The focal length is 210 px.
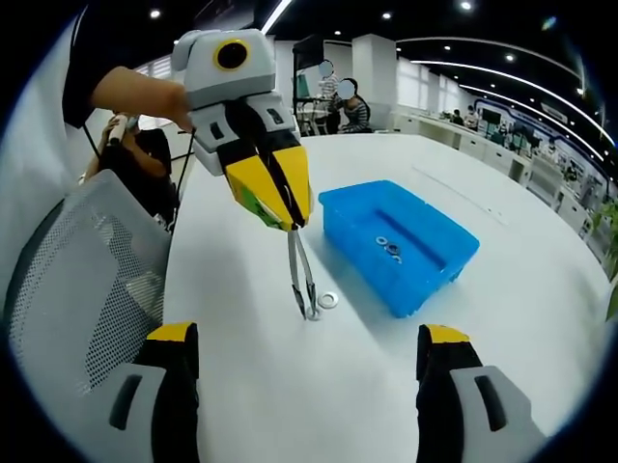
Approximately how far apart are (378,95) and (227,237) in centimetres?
438.8

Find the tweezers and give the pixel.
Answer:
(301,279)

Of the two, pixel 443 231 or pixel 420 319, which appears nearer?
pixel 420 319

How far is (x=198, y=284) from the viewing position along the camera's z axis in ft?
0.648

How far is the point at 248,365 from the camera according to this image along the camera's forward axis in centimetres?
13.3

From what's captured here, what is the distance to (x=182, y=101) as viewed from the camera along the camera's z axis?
0.473ft

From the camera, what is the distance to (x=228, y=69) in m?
0.106

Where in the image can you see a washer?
(327, 299)

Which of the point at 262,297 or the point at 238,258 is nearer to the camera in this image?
the point at 262,297

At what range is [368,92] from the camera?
3224 millimetres

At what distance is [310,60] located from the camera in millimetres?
1347

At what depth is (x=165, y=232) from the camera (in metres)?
0.262

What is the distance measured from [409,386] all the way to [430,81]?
6473 millimetres

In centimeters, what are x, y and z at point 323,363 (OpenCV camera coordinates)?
(1.0, 10.0, 13.7)

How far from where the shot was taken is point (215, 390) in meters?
0.112

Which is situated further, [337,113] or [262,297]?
[337,113]

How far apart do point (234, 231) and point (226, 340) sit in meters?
0.158

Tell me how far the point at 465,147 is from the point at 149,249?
2.864m

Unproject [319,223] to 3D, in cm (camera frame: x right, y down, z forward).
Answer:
(1.2, -1.7, 28.4)
